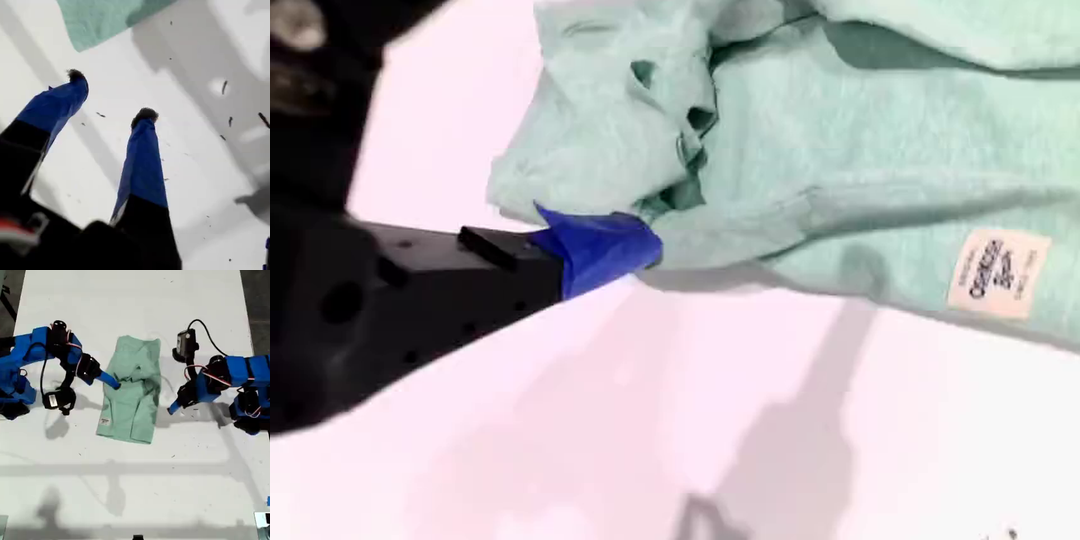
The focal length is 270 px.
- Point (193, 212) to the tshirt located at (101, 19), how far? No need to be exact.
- 21cm
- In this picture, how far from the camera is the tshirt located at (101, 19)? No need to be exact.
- 23cm
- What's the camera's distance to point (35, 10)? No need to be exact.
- 26cm
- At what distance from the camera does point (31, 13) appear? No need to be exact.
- 26cm
